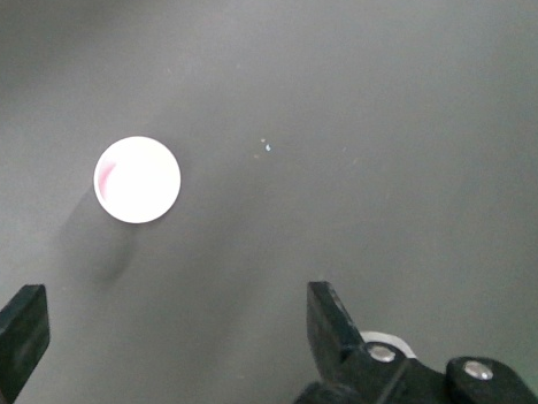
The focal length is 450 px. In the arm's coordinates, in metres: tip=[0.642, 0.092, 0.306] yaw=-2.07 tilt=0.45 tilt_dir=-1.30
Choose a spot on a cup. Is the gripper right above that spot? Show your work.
Cup: pixel (137, 178)
Spot straight below the gripper: (98, 271)
Error right in the image: about 0.033 m
Error up in the image: about 0.091 m
Image right, in the arm's axes = (cos(yaw), sin(yaw)) = (cos(-2.07), sin(-2.07)) = (-0.479, -0.878)
Image up, in the arm's axes = (-sin(yaw), cos(yaw)) = (0.878, -0.479)
Move = error right * image right + error up * image up = 0.033 * (-0.479, -0.878) + 0.091 * (0.878, -0.479) = (0.064, -0.073) m
New position = tip + move = (0.642, 0.092) + (0.064, -0.073) = (0.706, 0.019) m
Length of the move = sqrt(0.064^2 + (-0.073)^2) = 0.097 m
Lined up (within 0.02 m)? 0.097 >= 0.02, so no
